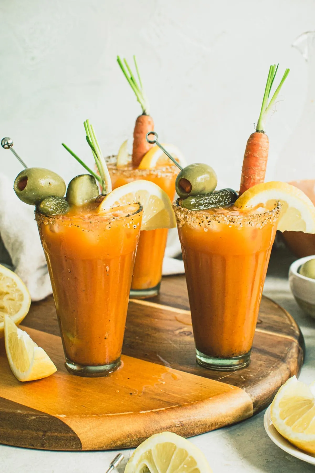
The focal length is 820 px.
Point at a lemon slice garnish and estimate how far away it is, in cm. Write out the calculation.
Location: (148, 202)
Opposite edges: (109, 192), (173, 214)
Span in pixels = sqrt((173 - 109)^2 + (214 - 192)^2) = 68 px
Real span ≈ 5.9 cm
Distance = focal length * real span / span in pixels = 820 * 5.9 / 68 = 71.1 cm
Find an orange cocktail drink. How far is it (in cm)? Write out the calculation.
Location: (92, 280)
Opposite edges: (90, 375), (93, 204)
Span in pixels = sqrt((93 - 90)^2 + (375 - 204)^2) = 171 px
Real span ≈ 13.8 cm
Distance = focal length * real span / span in pixels = 820 * 13.8 / 171 = 66.2 cm
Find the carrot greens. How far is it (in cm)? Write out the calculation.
Location: (266, 96)
Opposite edges: (258, 131), (278, 64)
Span in pixels = sqrt((278 - 258)^2 + (131 - 64)^2) = 70 px
Real span ≈ 5.6 cm
Distance = focal length * real span / span in pixels = 820 * 5.6 / 70 = 65.6 cm
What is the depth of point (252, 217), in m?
0.65
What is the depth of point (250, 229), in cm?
65.1
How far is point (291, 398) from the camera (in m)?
0.60
